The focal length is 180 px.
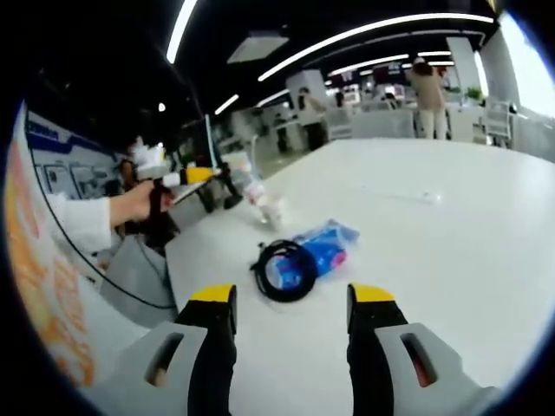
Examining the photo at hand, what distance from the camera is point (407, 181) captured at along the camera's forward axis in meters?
0.47

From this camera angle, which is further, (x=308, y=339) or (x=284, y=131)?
(x=284, y=131)

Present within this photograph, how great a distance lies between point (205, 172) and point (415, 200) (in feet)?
1.61

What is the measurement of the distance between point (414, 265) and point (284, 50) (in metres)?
4.86

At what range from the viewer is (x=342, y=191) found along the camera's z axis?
1.790 feet

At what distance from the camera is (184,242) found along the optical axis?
0.59m

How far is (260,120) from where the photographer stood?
4.70 meters

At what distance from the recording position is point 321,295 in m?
0.27

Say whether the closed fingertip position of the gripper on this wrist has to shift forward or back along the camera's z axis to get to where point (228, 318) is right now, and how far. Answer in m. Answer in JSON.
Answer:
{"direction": "back", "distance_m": 0.059}

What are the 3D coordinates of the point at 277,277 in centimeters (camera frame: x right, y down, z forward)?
(-1.7, 13.6, 31.2)

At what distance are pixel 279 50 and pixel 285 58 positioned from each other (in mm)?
392

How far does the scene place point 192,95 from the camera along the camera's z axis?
0.70 meters

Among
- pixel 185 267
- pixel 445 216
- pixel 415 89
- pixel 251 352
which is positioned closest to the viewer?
pixel 251 352

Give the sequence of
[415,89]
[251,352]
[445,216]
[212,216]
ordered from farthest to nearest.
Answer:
1. [415,89]
2. [212,216]
3. [445,216]
4. [251,352]

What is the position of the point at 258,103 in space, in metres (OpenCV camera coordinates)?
(-0.798, -2.753, 4.549)

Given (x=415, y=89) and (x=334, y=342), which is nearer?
(x=334, y=342)

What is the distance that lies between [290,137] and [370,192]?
431.1 cm

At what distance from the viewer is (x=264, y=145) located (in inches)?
191.63

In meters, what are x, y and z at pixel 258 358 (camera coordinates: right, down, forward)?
(-0.042, 0.229, 0.194)

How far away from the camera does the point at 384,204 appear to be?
0.42 m

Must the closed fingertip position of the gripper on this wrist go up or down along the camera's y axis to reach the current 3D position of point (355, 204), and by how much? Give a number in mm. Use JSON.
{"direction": "up", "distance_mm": 49}

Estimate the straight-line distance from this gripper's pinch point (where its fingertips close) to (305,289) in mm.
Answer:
173

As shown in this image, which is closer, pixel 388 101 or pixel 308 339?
pixel 308 339

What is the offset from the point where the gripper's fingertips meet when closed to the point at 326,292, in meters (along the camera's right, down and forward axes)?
(0.053, 0.093, 0.146)

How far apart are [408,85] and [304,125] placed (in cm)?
215.5

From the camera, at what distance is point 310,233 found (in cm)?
41.0

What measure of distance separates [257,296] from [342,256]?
170 mm
